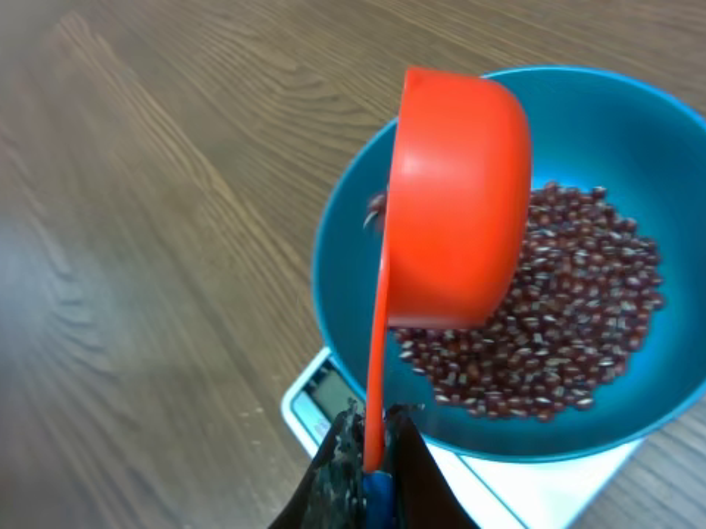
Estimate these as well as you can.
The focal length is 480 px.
**Question:** What's the depth of pixel <293, 372> in this frame, in inches? Digits only.
**Answer:** 12.4

**Question:** What's the depth of pixel <597, 171> in this frame, in inches? Digits only.
**Answer:** 8.9

**Question:** What's the depth of pixel <163, 41> in this frame, in inches? Digits only.
**Answer:** 22.4

**Question:** What's the depth of pixel <61, 394> in this frame, in inches? Digits only.
**Answer:** 15.5

**Question:** What's the depth of pixel <91, 231> in this frame, in inches? Digits only.
**Answer:** 18.4

